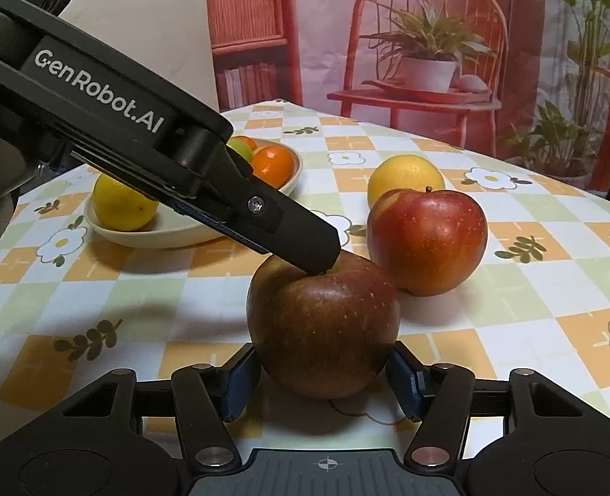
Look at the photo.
The depth of the point at (251,357) is 0.122 meters.
Of the point at (411,98) and the point at (530,258), the shallower in depth is the point at (530,258).
Relative to the camera, the point at (536,44) is deeper than the point at (167,251) by 0.452 meters.
The distance from the camera to the point at (349,159) comes out to 0.379 meters.
The camera sees the point at (460,281) at a depth of 0.178 meters.
The distance of the point at (349,159) from the point at (167,251) is about 0.215 meters.
Straight-line distance, the point at (530,258) to the point at (411,98): 0.729 meters.
